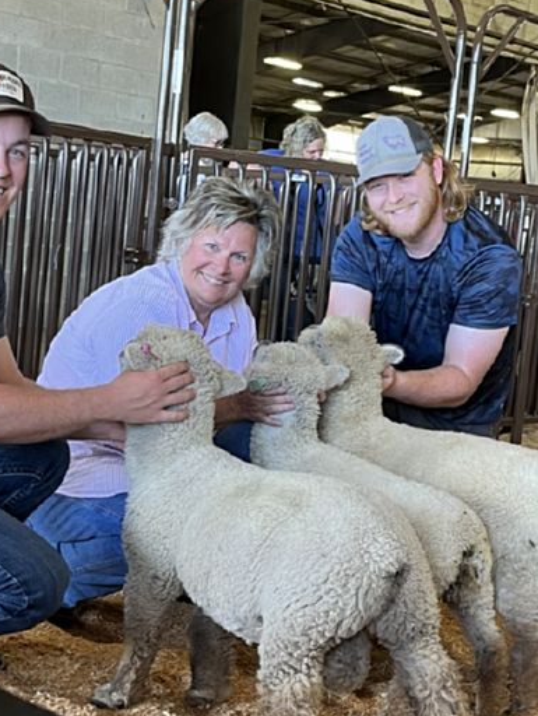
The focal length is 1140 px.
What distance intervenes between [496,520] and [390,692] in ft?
1.46

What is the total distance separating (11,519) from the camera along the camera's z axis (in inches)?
93.5

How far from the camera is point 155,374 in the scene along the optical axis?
92.6 inches

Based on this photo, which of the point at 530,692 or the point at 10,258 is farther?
the point at 10,258

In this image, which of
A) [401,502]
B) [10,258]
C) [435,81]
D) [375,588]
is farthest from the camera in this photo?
[435,81]

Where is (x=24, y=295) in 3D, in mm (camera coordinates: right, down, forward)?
(-976, -248, 4564)

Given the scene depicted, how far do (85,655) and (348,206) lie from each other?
3.11 meters

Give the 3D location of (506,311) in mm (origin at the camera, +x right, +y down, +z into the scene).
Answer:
(654, -129, 3145)

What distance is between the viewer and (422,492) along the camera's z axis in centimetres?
236

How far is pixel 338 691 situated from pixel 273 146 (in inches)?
677

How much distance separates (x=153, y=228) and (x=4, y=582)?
2.61 meters

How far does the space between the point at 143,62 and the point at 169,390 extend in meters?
6.58

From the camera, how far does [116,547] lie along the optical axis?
2.82 m

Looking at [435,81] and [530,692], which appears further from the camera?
[435,81]

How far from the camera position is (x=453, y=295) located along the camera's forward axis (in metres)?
3.18

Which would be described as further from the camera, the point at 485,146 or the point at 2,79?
the point at 485,146

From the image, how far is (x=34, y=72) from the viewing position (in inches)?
309

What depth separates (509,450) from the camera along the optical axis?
2.65 metres

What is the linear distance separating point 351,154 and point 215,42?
34.6 ft

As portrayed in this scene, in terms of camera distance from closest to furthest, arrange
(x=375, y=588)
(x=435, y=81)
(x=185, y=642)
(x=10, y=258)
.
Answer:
(x=375, y=588) < (x=185, y=642) < (x=10, y=258) < (x=435, y=81)

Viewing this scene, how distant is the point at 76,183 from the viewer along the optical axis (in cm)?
464

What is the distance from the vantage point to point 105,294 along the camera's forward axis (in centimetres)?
284

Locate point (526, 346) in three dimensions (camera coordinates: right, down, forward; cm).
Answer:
(143, -7, 635)
